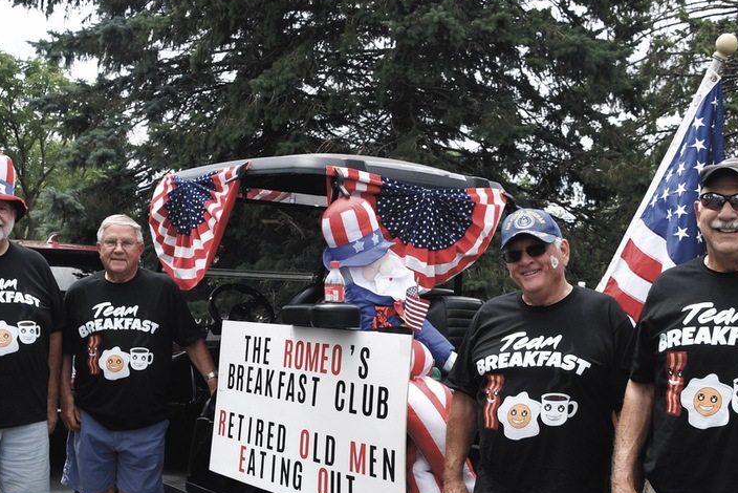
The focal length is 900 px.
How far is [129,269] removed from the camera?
183 inches

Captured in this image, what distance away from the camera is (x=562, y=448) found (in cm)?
299

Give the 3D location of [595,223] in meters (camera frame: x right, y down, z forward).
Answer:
(3.02, -0.29, 12.04)

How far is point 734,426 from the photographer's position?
261 cm

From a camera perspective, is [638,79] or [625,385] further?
[638,79]

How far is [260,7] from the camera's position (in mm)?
12006

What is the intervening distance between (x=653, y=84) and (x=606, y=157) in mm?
1257

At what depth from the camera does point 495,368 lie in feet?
10.2

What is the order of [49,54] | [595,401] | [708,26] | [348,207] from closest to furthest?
1. [595,401]
2. [348,207]
3. [708,26]
4. [49,54]

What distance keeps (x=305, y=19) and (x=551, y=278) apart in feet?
32.8

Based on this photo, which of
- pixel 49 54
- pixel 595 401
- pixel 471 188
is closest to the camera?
pixel 595 401

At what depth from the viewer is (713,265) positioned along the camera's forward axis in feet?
9.20

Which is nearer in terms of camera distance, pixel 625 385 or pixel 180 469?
pixel 625 385

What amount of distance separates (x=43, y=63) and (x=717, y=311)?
82.2ft

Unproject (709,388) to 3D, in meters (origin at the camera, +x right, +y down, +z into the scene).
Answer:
(1.01, 0.42, 2.66)

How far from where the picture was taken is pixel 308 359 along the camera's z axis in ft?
12.4

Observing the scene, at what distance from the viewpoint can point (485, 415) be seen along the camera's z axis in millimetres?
3129

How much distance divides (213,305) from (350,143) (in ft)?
22.8

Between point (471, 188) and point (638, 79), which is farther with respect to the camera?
point (638, 79)

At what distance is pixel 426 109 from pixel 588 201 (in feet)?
8.40

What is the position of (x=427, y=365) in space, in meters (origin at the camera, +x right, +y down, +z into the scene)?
(0.25, 0.50, 3.80)

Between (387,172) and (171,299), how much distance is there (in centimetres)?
136

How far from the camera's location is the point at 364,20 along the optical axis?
1090 cm
